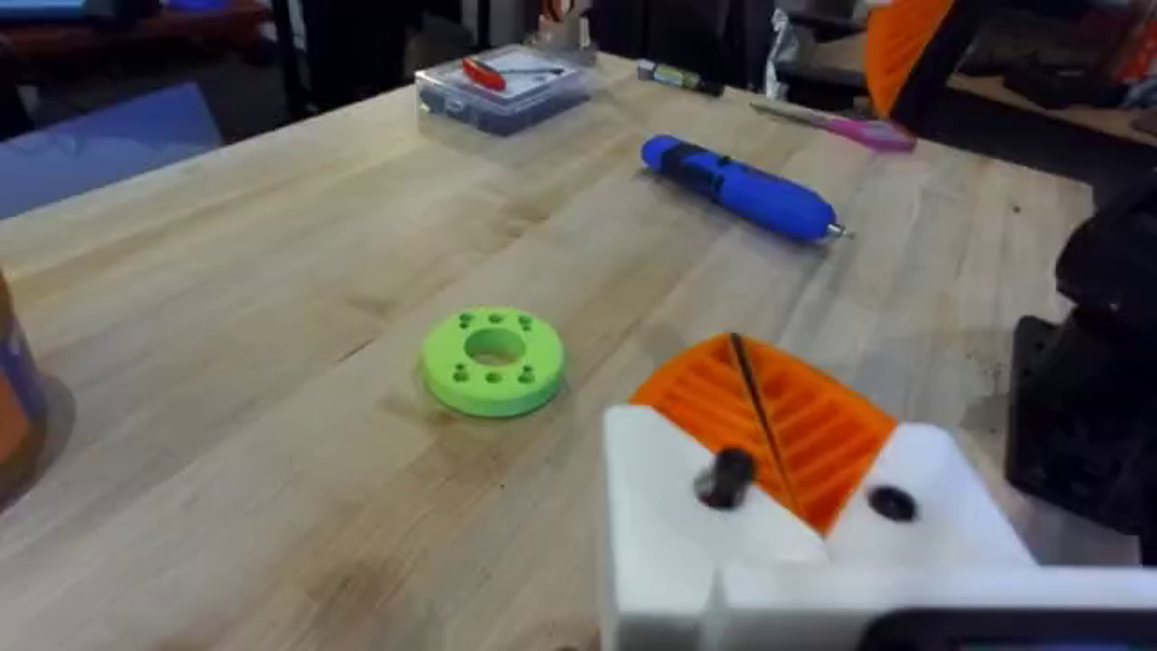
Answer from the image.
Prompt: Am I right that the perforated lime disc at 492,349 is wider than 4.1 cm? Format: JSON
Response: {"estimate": true}

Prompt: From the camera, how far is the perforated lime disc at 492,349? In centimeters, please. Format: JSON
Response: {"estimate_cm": 43.3}

